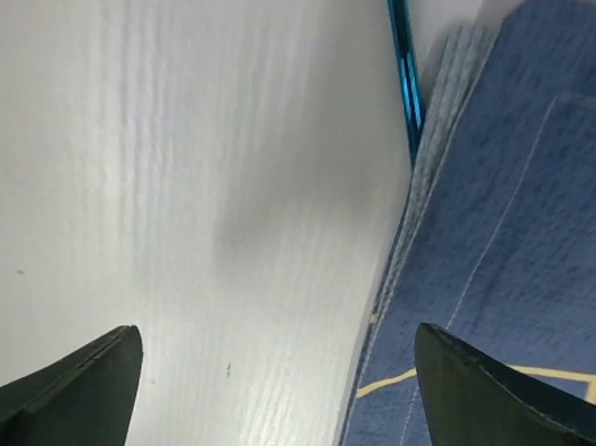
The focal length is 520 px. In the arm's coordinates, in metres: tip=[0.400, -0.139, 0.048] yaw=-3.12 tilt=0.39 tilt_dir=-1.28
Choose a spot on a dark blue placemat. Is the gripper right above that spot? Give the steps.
Dark blue placemat: at (550, 248)
Going straight down, the gripper lands at: (287, 285)
Gap right in the image ≈ 0.078 m
Gap up in the image ≈ 0.020 m
Image right, in the arm's axes = (cos(yaw), sin(yaw)) = (cos(-3.12), sin(-3.12)) = (-1.000, -0.022)
Image up, in the arm's axes = (-sin(yaw), cos(yaw)) = (0.022, -1.000)
Move = gap right × image right + gap up × image up = 0.078 × (-1.000, -0.022) + 0.020 × (0.022, -1.000) = (-0.078, -0.022) m
New position = tip + move = (0.400, -0.139) + (-0.078, -0.022) = (0.322, -0.161) m
Length of the move = √((-0.078)² + (-0.022)²) = 0.081 m
Lined up (within 0.02 m)? 0.081 ≥ 0.02, so no
